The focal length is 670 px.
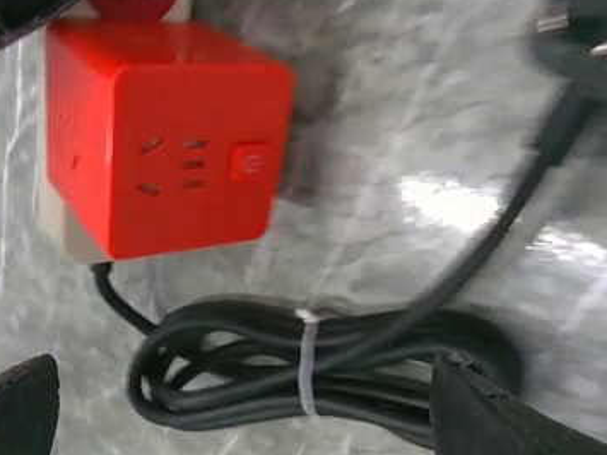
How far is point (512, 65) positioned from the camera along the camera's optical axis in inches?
7.38

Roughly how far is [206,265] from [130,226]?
8.5 centimetres

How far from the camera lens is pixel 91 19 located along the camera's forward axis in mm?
220

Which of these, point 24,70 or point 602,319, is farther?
point 24,70

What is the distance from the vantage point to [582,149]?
0.181 metres

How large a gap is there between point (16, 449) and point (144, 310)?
0.677 feet

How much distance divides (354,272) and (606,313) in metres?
0.082

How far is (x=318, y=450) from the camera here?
26.9 cm

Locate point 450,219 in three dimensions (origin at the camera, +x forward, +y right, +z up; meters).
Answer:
(0.208, 0.044, 0.002)

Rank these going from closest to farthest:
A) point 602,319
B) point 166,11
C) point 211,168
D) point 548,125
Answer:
point 548,125
point 602,319
point 211,168
point 166,11

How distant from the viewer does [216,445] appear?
31.2cm

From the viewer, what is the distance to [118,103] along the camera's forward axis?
7.31 inches

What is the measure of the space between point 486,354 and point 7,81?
0.285 m

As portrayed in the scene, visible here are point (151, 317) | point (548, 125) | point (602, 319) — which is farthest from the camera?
point (151, 317)

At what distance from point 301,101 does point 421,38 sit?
0.049 metres

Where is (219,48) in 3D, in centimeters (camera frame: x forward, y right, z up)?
(21.3, -2.6, 5.5)

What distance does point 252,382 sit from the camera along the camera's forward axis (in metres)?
0.230

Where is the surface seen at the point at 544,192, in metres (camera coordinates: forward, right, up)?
(0.189, 0.066, 0.009)

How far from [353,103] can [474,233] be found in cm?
5.7

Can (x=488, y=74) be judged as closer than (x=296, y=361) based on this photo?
Yes

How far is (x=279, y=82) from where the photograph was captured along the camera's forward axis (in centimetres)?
21.0

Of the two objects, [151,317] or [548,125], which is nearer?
[548,125]

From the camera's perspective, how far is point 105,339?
1.159 feet
